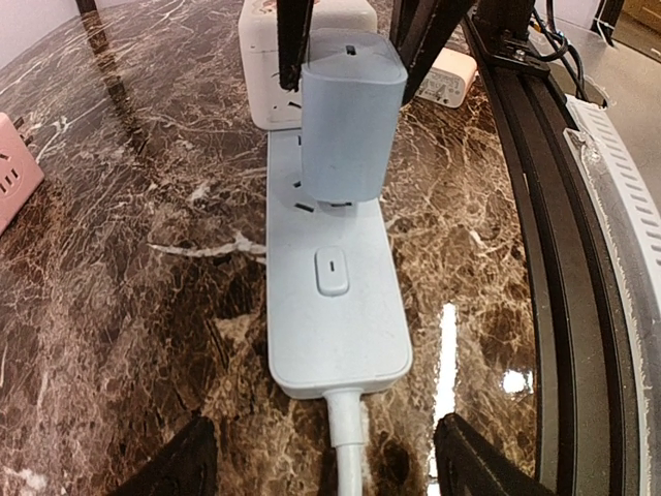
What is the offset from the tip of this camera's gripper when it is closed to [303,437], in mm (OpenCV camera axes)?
(-9, 11, 19)

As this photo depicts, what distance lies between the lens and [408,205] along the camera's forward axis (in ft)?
0.563

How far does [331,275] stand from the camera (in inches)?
4.51

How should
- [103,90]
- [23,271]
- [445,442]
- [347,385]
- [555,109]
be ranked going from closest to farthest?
[445,442] < [347,385] < [23,271] < [555,109] < [103,90]

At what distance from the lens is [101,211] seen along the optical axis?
0.172 m

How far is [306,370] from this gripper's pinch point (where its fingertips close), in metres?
0.021

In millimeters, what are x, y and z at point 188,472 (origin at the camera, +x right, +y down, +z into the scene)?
(-29, 49, 63)

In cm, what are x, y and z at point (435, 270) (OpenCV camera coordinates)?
(5.0, 0.9, 15.0)

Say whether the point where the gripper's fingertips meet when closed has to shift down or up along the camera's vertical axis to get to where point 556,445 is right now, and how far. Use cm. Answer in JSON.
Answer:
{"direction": "down", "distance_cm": 2.3}

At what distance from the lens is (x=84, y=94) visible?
25.8cm

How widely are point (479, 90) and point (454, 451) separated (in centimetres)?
26.0

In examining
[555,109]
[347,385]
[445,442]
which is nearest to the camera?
[445,442]

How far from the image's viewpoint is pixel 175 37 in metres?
0.318

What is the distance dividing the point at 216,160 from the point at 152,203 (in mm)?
44

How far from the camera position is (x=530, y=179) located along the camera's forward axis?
18.6 centimetres

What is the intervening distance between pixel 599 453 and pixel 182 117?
300 mm

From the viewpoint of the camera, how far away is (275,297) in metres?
0.112

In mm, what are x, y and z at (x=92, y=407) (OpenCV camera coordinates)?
(-93, 64, 113)

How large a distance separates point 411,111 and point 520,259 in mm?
123

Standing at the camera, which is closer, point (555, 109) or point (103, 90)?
point (555, 109)

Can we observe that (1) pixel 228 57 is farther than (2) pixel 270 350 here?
Yes

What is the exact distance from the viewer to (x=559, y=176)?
187mm

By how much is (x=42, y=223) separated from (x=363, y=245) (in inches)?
7.44

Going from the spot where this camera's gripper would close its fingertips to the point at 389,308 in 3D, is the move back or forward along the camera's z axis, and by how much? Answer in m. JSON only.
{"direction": "forward", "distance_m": 0.018}

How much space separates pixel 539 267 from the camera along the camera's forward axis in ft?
0.492

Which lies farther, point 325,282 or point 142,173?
point 142,173

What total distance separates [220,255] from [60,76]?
35.2 cm
